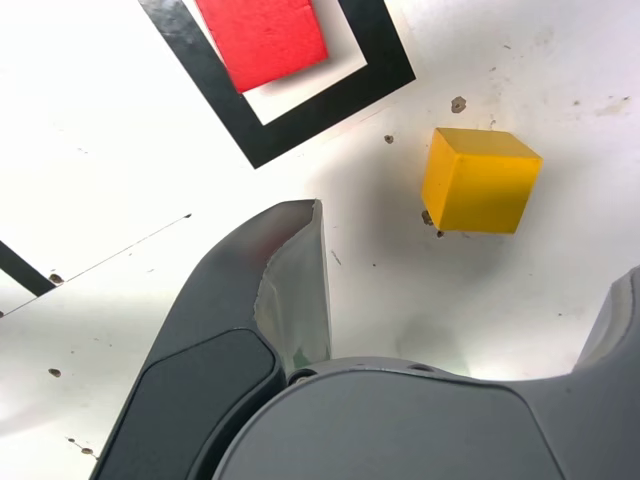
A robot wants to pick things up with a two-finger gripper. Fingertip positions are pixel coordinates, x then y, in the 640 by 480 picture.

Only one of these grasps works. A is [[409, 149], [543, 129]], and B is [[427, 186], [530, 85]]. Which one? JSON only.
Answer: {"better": "A", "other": "finger_hits_object"}

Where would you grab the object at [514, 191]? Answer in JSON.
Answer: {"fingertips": [[413, 215], [531, 123]]}

